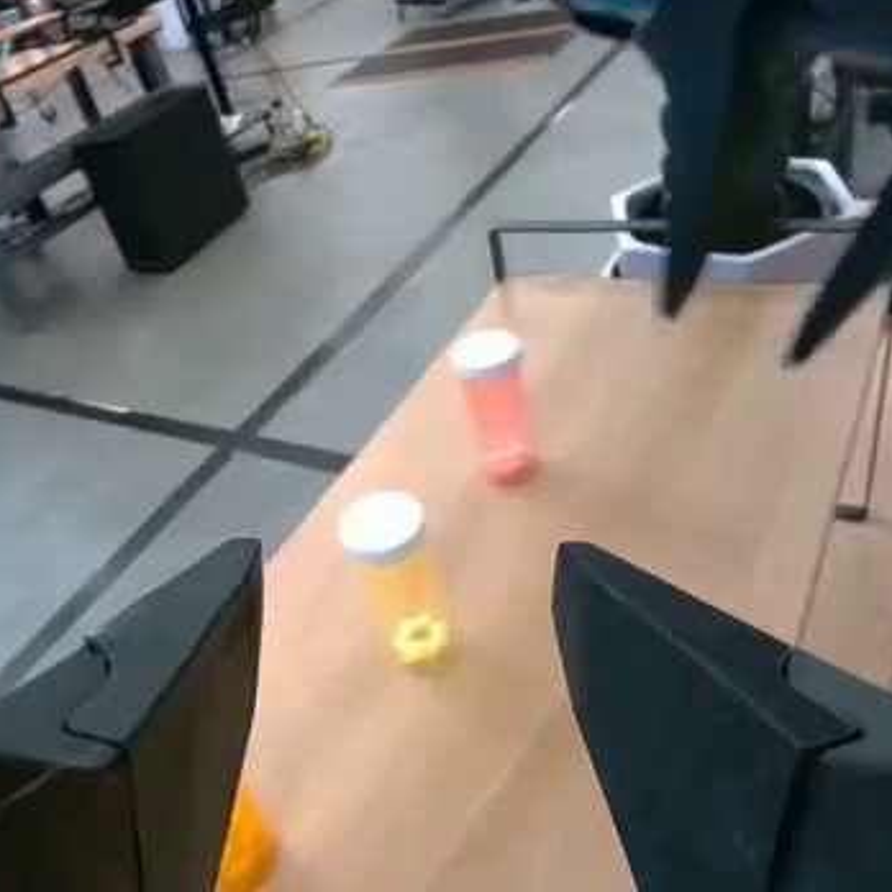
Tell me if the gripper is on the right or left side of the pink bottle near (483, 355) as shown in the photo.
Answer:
left
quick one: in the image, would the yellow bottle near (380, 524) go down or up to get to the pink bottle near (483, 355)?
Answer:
up
